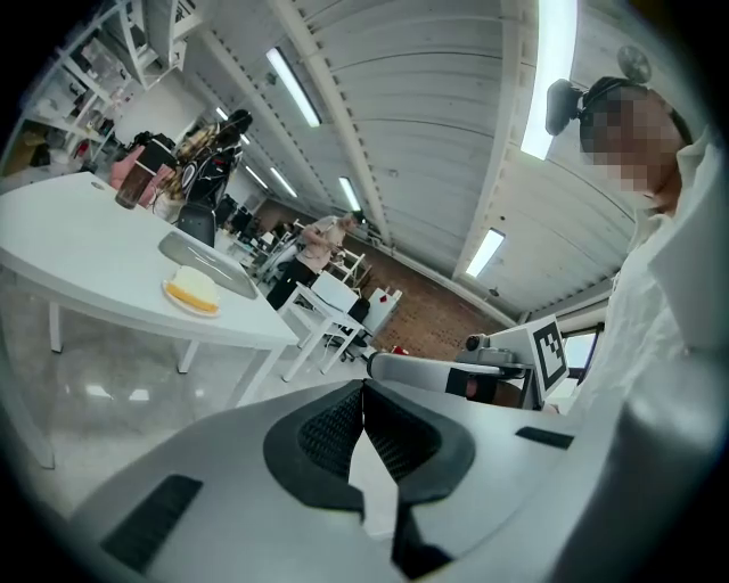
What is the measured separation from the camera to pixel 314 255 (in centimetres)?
190.0

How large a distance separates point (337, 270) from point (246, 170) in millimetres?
4830

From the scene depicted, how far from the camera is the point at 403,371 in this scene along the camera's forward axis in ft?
0.416

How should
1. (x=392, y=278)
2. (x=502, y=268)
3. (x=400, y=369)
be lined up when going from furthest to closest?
1. (x=392, y=278)
2. (x=502, y=268)
3. (x=400, y=369)

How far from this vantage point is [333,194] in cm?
428.1

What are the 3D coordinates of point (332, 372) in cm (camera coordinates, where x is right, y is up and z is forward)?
(-41.5, -108.6, 220.7)

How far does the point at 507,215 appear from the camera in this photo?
5.475 feet

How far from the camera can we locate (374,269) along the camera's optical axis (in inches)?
178.74

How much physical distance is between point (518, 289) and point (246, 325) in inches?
149.19

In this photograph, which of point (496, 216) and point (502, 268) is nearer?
point (496, 216)

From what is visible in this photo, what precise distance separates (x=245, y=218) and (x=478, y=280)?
7.413m

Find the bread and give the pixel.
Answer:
[193,287]

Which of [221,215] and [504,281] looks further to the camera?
[221,215]

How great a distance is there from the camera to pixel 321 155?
301.6 centimetres

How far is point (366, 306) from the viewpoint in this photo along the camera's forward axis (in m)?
3.521

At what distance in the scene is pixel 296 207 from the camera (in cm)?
532.3

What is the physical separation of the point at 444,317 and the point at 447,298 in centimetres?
43.6

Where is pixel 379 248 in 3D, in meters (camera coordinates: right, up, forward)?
(0.454, 1.173, 4.441)
